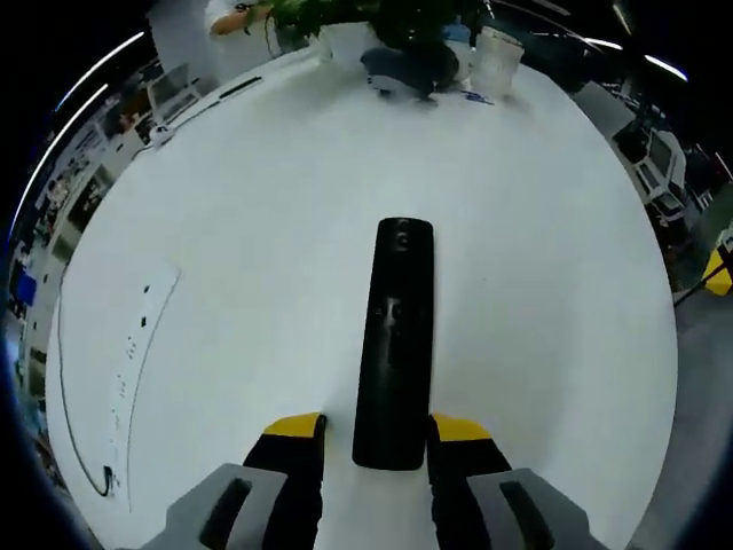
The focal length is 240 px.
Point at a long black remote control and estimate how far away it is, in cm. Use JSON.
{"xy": [393, 401], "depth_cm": 11.8}
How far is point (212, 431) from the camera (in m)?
0.119
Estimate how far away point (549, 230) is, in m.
0.179
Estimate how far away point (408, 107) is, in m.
0.257
